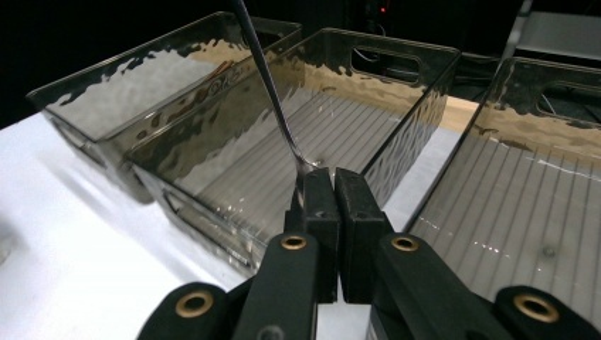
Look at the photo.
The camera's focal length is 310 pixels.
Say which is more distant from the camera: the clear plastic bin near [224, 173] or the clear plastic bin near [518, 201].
clear plastic bin near [224, 173]

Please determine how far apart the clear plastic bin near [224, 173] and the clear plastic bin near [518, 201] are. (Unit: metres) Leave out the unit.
0.256

